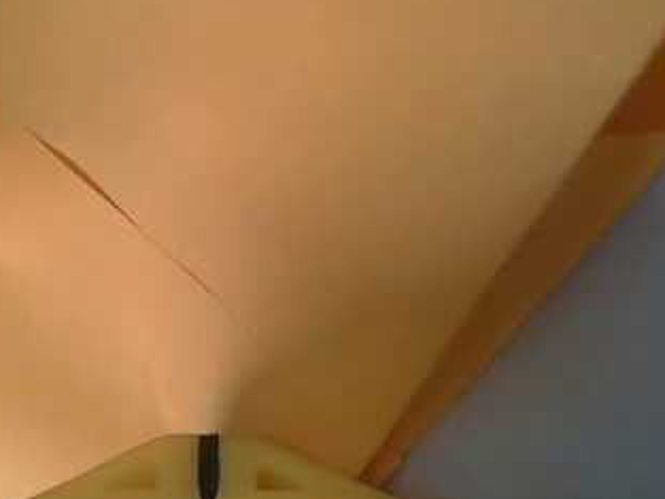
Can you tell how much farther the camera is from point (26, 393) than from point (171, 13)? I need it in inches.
Roughly 1.0 inches
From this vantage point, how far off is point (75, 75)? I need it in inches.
Roughly 3.6 inches
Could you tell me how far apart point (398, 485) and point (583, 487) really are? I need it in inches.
Roughly 0.7 inches
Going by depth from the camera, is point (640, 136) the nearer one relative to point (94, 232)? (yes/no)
Yes
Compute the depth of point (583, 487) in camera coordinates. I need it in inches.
Roughly 3.0 inches
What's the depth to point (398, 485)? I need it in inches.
Roughly 3.4 inches
